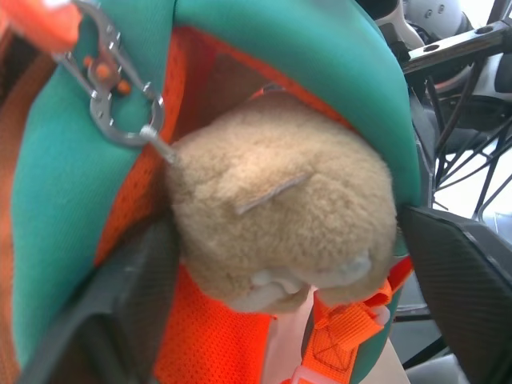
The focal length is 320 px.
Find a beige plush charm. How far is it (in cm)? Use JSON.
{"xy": [279, 216], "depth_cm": 7.1}
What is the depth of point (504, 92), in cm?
28.0
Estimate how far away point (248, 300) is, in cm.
8.4
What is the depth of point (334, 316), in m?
0.152
